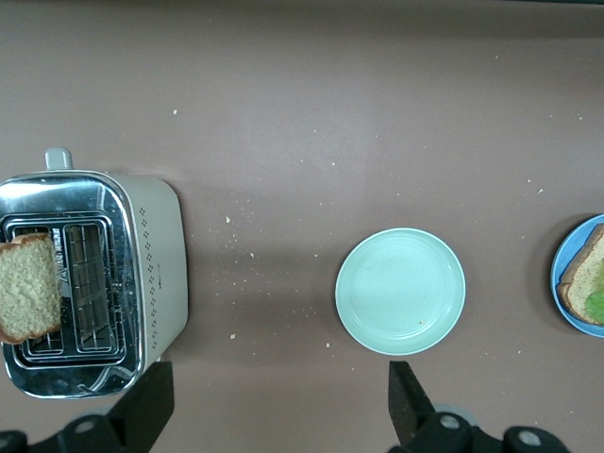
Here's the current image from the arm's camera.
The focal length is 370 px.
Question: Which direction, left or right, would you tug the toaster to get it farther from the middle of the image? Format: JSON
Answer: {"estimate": "left"}

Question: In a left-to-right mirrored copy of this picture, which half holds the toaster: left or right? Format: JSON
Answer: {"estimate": "right"}

